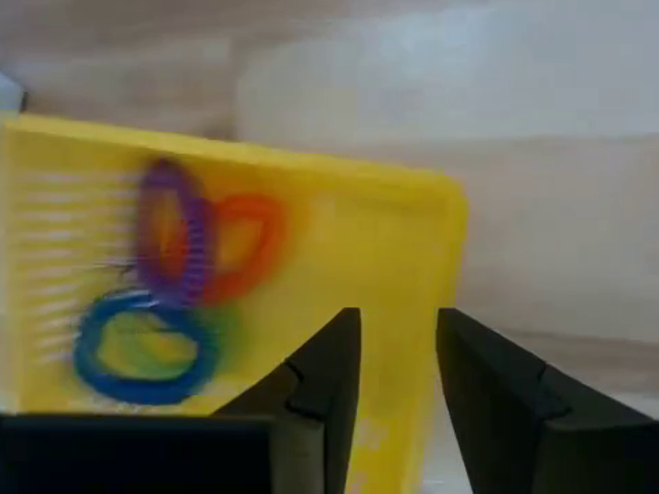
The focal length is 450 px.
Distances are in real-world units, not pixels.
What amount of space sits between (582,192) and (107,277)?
209 millimetres

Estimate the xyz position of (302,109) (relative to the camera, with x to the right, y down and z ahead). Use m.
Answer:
(-0.010, -0.054, 0.176)

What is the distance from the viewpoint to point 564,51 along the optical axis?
13.8 cm

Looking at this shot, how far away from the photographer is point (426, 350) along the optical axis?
0.580 feet

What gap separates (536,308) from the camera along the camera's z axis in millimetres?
157

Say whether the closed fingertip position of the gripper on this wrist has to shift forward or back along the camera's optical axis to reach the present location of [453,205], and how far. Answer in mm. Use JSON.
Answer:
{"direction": "forward", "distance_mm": 54}

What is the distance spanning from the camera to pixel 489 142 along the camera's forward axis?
0.498 ft

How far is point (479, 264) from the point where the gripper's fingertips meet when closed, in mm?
67

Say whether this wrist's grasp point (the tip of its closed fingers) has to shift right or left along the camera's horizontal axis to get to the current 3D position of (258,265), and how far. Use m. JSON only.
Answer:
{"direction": "left", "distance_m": 0.048}

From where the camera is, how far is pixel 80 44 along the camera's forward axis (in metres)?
0.210

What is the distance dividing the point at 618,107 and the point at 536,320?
0.250ft

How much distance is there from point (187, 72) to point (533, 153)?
14.3 centimetres

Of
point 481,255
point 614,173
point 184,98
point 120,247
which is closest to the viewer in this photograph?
point 614,173

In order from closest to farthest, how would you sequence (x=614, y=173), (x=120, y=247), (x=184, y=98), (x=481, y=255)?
(x=614, y=173), (x=481, y=255), (x=184, y=98), (x=120, y=247)

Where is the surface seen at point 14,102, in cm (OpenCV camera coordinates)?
(-15.6, -7.2, 22.9)

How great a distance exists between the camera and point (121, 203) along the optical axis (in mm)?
215

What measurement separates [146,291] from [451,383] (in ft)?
0.543

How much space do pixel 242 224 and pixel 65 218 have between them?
0.096m

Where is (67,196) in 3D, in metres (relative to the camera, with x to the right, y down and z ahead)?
(-0.126, -0.024, 0.223)

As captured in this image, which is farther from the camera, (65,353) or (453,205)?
(65,353)

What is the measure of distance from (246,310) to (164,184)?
0.069 meters

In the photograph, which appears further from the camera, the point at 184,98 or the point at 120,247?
the point at 120,247

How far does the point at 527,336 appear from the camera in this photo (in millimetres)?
160

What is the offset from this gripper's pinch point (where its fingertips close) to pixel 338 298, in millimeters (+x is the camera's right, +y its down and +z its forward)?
(-13, 2, 77)

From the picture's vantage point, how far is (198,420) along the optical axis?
0.038 metres

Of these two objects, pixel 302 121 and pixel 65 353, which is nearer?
pixel 302 121

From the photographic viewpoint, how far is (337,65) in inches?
6.58
